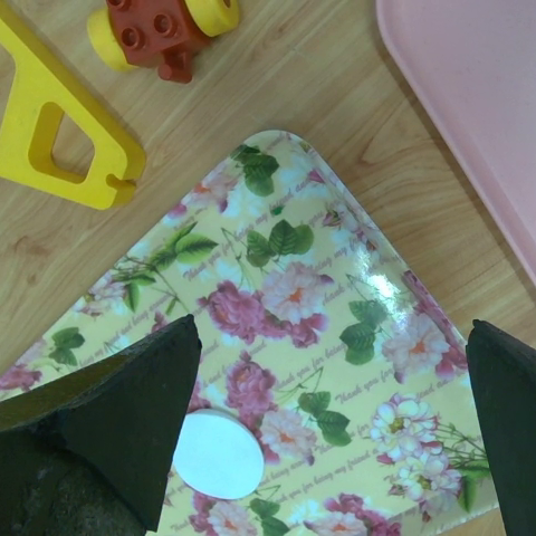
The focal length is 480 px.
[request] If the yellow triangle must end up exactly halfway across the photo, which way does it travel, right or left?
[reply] right
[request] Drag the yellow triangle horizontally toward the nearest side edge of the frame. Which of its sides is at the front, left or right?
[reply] left
